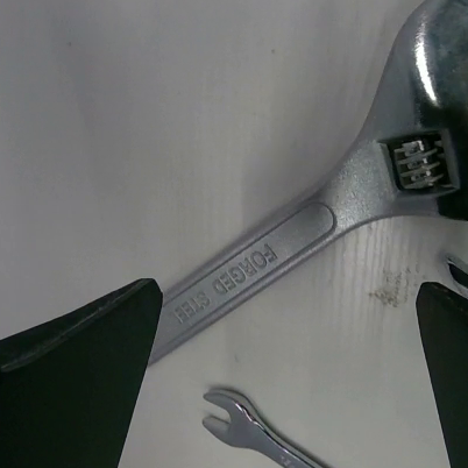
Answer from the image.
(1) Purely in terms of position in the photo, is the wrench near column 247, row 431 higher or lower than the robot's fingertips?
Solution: lower
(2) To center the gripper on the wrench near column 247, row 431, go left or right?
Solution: left
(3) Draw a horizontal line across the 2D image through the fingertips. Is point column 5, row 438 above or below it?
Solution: below
